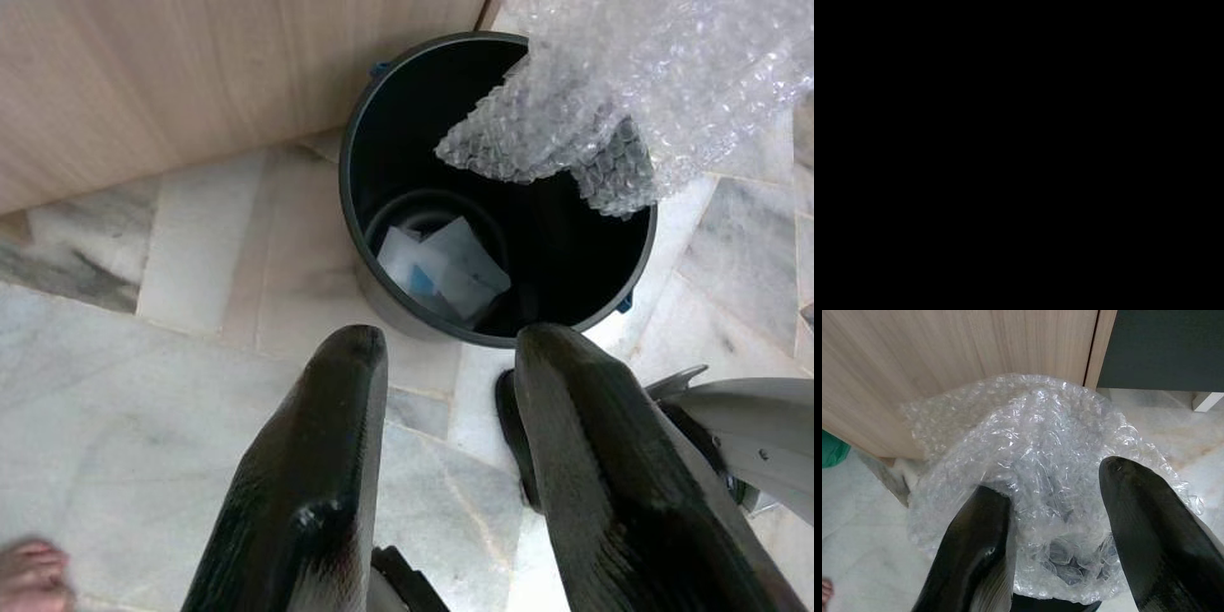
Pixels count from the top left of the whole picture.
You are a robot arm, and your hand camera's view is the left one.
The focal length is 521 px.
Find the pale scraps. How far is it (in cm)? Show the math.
Position in the image: (439, 265)
Opposite edges: (402, 226), (490, 306)
Apparent size = √((490 - 402)² + (306 - 226)²) = 119 px
True size ≈ 16.2 cm
Depth = focal length · true size / apparent size = 521 · 16.2 / 119 = 70.9 cm
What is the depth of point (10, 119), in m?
0.415
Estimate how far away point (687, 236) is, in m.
0.805
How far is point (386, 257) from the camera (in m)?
0.699
